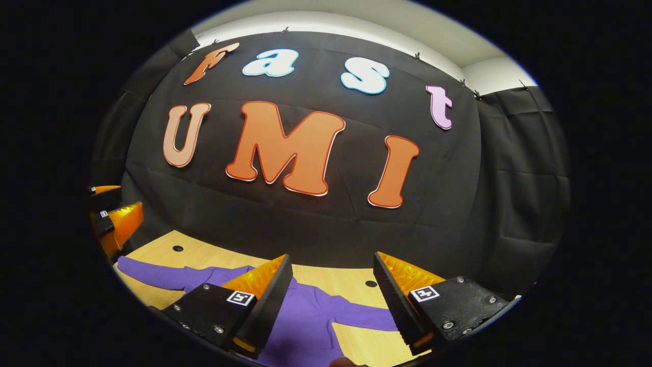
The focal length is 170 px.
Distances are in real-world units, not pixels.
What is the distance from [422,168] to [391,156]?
0.537ft

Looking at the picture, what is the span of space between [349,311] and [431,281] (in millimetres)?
471

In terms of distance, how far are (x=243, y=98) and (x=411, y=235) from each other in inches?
36.86

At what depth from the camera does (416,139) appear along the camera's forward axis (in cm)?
54.2

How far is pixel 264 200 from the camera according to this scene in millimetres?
535

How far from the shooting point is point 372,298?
450 mm

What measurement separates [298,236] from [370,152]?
0.44 metres

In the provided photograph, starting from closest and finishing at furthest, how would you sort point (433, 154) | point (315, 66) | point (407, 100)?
point (315, 66)
point (407, 100)
point (433, 154)

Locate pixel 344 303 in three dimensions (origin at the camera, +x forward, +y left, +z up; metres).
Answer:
(0.413, -0.056, -0.432)

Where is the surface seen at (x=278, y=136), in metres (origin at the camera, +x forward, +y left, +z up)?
(0.474, 0.153, 0.182)

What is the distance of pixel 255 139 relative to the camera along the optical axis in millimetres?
467

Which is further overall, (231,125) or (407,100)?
(407,100)

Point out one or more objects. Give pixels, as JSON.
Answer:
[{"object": "garment", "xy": [305, 315]}]

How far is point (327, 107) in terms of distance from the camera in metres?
0.47

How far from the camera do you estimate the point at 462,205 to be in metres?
0.66

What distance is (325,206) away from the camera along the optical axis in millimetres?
566

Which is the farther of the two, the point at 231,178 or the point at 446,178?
the point at 446,178

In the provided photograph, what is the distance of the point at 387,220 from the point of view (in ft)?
2.04
